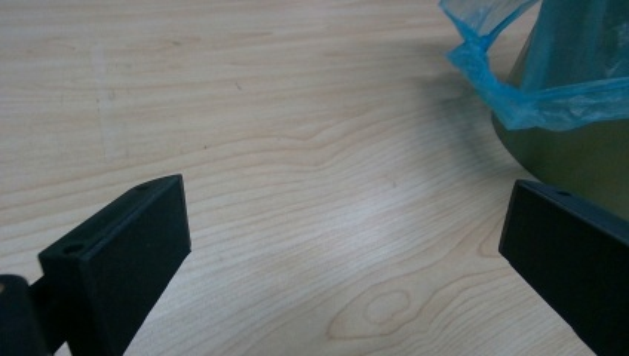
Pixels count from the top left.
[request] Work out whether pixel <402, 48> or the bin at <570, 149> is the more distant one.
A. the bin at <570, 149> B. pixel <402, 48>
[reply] B
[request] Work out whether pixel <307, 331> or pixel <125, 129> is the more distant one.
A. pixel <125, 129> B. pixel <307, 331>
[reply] A
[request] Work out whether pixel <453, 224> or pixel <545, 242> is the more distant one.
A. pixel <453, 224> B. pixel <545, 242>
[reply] A
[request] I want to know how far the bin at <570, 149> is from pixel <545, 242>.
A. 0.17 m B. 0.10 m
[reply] A
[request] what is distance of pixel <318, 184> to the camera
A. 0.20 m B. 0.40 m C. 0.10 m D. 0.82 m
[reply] A
